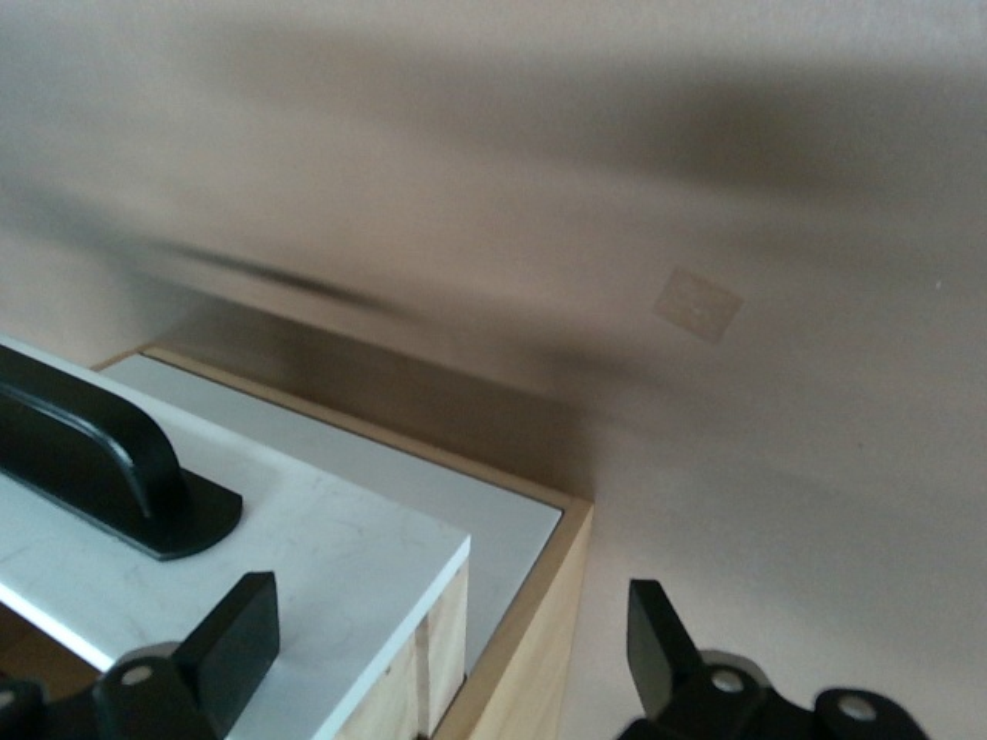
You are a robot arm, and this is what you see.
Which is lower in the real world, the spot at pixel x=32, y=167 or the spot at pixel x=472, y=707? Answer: spot at pixel x=32, y=167
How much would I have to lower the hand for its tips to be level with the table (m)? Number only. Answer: 0.128
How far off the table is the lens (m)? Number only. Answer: 0.222
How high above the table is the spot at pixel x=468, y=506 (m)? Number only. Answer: 0.034
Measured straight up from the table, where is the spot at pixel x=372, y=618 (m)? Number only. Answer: 0.149
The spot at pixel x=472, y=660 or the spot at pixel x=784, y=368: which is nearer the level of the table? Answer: spot at pixel x=784, y=368
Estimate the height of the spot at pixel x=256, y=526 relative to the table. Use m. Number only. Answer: 0.142
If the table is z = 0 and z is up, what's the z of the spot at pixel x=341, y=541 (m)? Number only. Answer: 0.134
